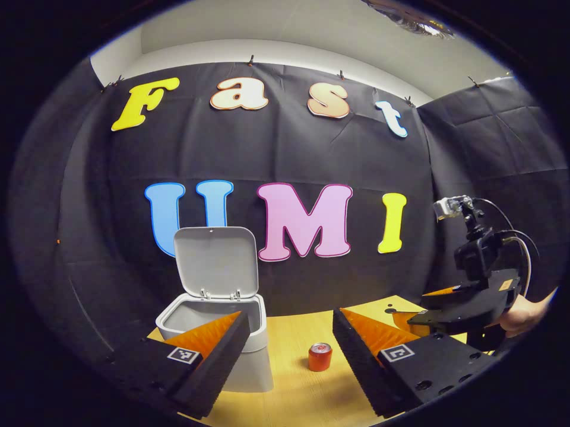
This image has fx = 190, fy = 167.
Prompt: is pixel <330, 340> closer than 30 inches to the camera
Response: yep

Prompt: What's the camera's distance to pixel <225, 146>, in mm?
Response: 631 millimeters

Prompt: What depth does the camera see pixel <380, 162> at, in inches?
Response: 28.8 inches

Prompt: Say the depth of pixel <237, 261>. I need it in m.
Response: 0.416 meters

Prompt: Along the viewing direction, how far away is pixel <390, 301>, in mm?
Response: 740 millimeters

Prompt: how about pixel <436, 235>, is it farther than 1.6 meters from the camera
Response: nope

